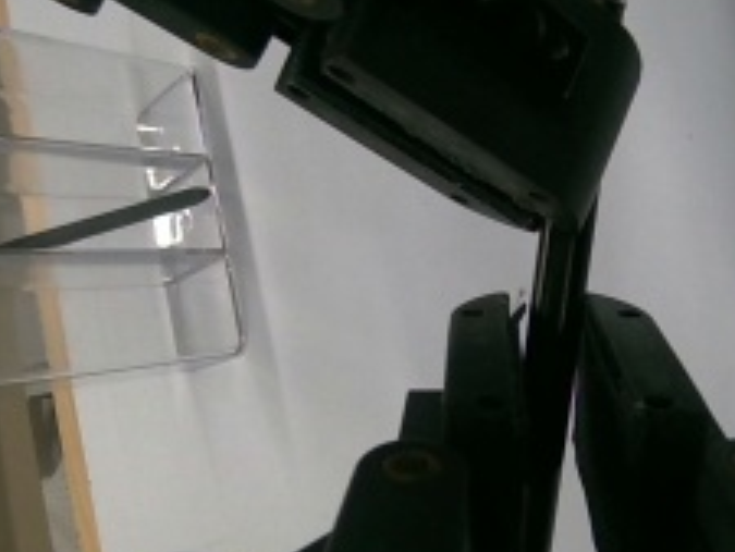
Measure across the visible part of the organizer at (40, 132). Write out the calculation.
True size ≈ 12.4 cm
Opposite edges: (28, 37), (79, 373)
Size in the image = √((79 − 28)² + (373 − 37)²) = 340 px
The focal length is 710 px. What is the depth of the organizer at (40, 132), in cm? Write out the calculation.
Distance from the camera = focal length × true size / size in the image = 710 × 12.4 / 340 = 25.9 cm
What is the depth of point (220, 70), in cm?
29.2
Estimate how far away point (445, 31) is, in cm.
7.6
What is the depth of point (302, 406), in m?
0.27
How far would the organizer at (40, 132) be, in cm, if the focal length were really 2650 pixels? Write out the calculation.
Distance from the camera = focal length × true size / size in the image = 2650 × 12.4 / 340 = 96.6 cm
